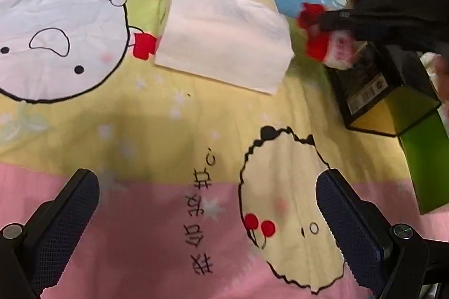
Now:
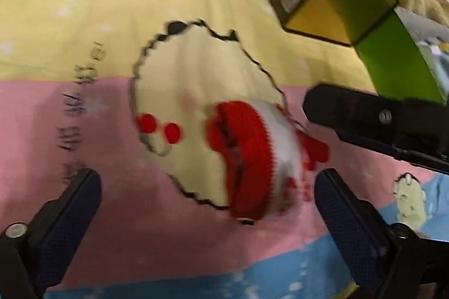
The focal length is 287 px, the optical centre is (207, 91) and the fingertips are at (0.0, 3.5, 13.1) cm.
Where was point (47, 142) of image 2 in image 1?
[175, 237]
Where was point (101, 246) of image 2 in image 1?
out of view
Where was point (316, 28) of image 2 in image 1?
[371, 125]
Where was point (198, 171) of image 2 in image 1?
[286, 258]
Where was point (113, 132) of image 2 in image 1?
[227, 230]
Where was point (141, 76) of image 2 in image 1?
[244, 180]
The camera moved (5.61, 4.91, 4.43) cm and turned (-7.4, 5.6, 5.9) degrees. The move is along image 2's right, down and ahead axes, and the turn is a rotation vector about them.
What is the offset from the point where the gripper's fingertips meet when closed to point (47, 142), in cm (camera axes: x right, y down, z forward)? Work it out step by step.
Match in image 1: (175, 237)
Lens distortion: too large to triangulate
Depth by eye ~ 13.4 cm
Right of the camera ~ -8.5 cm
Down from the camera ~ 2.7 cm
From the fingertips = (right, down, depth) - fingertips = (-8.5, 2.7, 13.4) - (0.0, 3.5, 13.1) = (-8.5, -0.8, 0.3) cm
Between the fingers? no
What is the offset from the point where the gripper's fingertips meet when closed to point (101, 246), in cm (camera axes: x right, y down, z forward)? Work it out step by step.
Match in image 1: out of view, so can't triangulate
Depth by eye ~ 11.4 cm
Right of the camera ~ -5.0 cm
Down from the camera ~ 7.3 cm
From the fingertips = (right, down, depth) - fingertips = (-5.0, 7.3, 11.4) - (0.0, 3.5, 13.1) = (-5.0, 3.8, -1.7) cm
Between the fingers? no
